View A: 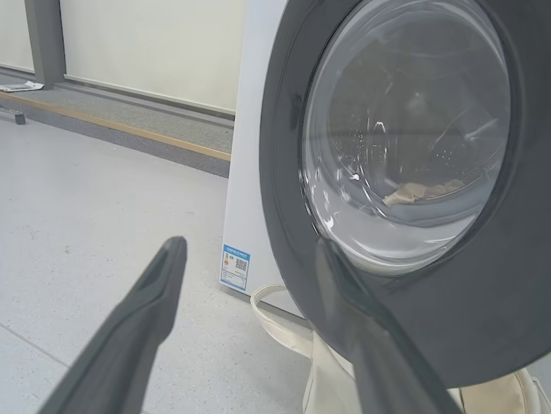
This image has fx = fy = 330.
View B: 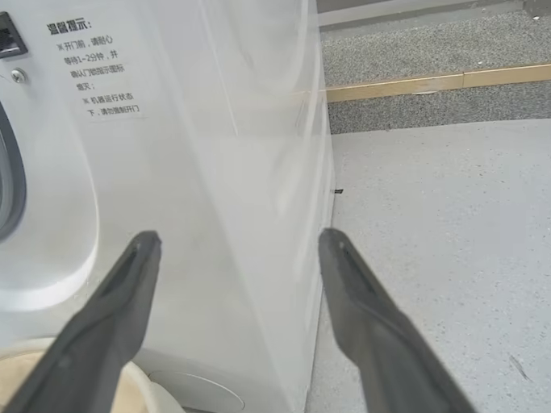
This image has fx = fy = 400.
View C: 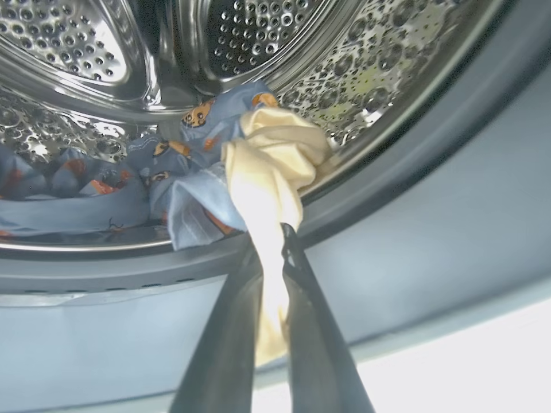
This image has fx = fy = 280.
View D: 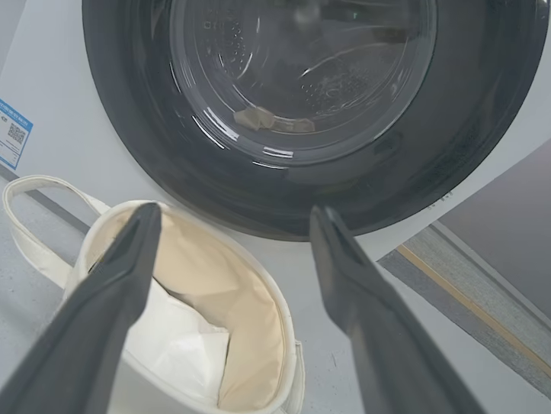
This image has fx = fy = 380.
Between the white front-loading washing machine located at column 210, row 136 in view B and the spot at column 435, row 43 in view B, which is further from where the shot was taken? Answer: spot at column 435, row 43 in view B
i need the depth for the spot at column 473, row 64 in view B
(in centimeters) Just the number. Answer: 81.0
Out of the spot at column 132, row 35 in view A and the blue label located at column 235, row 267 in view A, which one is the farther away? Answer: spot at column 132, row 35 in view A
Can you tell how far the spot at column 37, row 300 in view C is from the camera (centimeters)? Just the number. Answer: 15.5
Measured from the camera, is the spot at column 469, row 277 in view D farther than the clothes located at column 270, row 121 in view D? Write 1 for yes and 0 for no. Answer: 1
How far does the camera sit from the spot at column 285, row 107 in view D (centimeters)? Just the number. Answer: 50.2
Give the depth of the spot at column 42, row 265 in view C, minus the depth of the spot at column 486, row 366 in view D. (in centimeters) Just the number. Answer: -116.6
